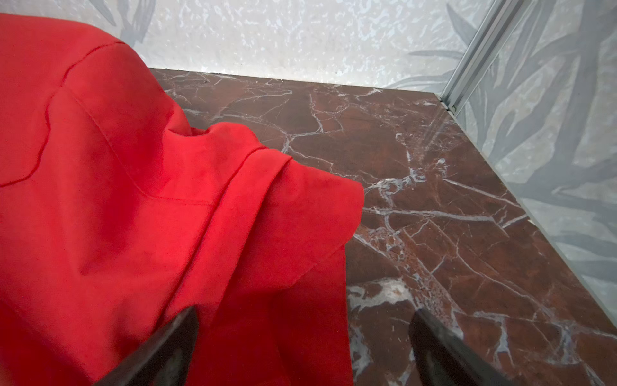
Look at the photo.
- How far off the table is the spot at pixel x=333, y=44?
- 4.2 centimeters
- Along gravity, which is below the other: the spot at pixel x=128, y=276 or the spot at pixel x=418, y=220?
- the spot at pixel x=418, y=220
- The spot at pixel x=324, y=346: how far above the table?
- 0.0 centimeters
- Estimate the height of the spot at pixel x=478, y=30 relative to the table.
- 8.4 centimeters
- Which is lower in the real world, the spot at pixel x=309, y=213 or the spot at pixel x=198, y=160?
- the spot at pixel x=309, y=213
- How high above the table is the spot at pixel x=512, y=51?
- 7.5 centimeters
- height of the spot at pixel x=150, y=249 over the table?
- 7.8 centimeters
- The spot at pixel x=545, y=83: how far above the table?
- 6.6 centimeters
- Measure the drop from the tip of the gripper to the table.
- 6.6 centimeters
